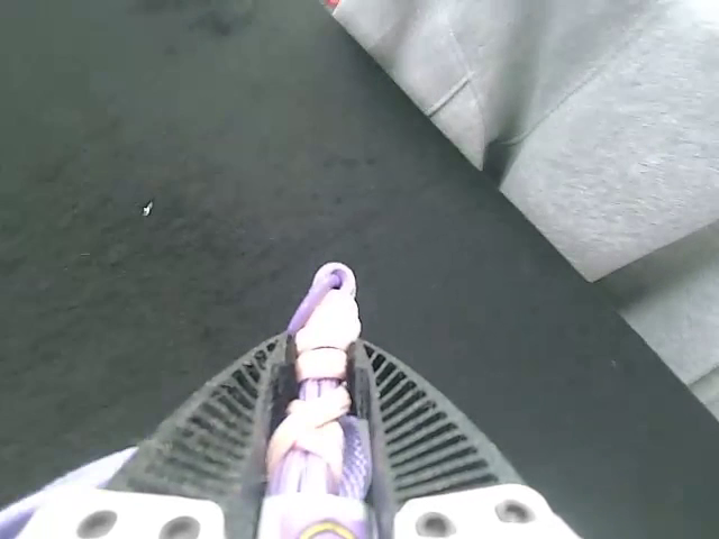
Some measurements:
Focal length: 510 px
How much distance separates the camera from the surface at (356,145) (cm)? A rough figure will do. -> 42 cm
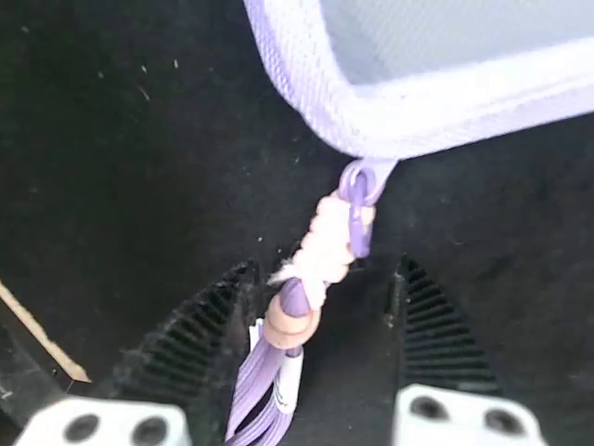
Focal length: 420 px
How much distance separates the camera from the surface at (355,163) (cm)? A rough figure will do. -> 13 cm
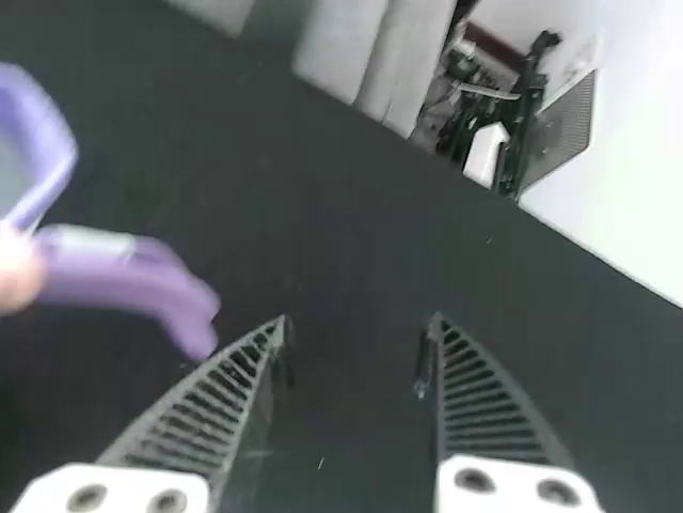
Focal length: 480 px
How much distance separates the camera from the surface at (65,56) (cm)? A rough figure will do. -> 34 cm
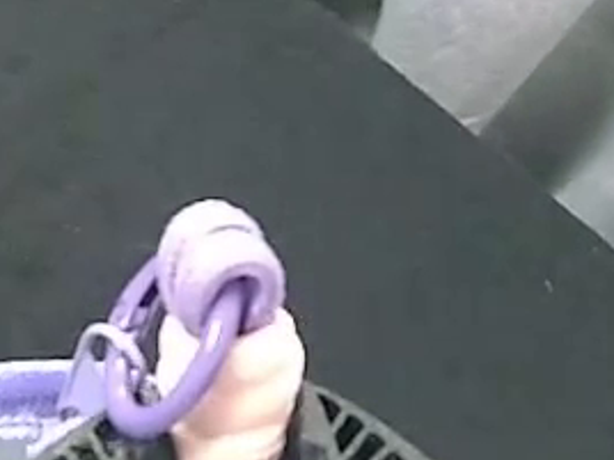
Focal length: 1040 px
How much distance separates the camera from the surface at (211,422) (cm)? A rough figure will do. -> 13 cm
